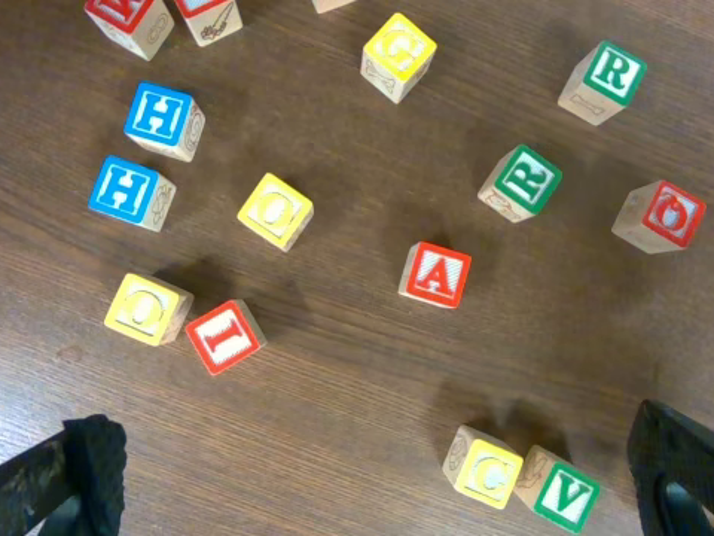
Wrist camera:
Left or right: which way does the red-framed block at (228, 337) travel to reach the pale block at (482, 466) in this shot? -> right
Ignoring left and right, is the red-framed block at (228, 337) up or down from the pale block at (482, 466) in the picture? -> up
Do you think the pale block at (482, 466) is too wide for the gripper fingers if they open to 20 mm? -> yes
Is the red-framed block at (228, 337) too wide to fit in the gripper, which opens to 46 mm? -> no
